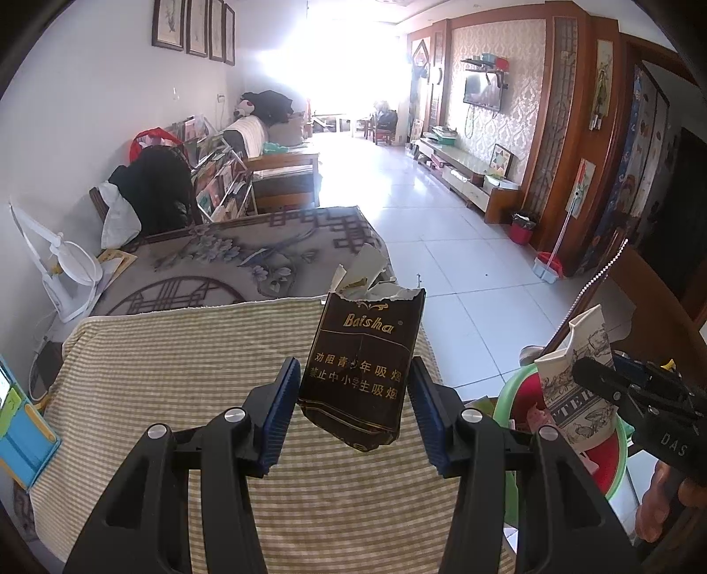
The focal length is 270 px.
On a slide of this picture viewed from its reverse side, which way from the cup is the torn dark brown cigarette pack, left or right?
right
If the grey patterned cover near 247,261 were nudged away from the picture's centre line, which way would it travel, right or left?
left
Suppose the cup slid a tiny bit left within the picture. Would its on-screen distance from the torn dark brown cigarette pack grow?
no
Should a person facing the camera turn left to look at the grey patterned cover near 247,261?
no
